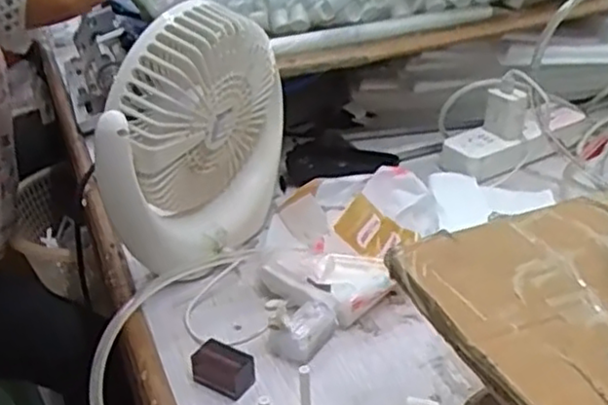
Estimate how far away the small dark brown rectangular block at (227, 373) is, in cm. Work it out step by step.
Opposite edges: (192, 354), (254, 383)
True span ~ 4.7 cm
Apparent span = sqrt((254 - 192)**2 + (383 - 354)**2) = 68 px
Focal length ~ 700 px
Depth = focal length * true span / apparent span = 700 * 4.7 / 68 = 48.4 cm
